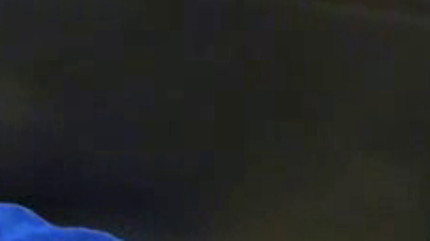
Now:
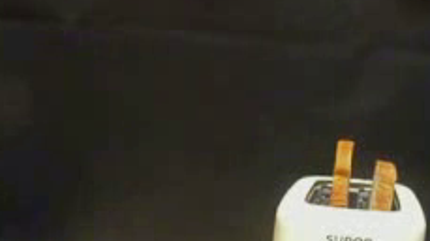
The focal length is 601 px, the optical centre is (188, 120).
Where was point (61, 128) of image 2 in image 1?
[222, 111]
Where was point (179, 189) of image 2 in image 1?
[348, 181]
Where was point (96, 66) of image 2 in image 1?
[266, 43]
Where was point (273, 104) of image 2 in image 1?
out of view
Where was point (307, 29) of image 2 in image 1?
out of view
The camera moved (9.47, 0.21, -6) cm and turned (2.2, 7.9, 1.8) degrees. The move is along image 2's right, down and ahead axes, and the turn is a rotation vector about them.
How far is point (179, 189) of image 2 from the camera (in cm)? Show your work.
Same point in image 1: (348, 181)
Lens distortion: too large to triangulate
Depth ~ 68.5 cm
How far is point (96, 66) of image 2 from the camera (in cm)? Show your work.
Same point in image 1: (266, 43)
Lens distortion: too large to triangulate
Depth ~ 65.7 cm
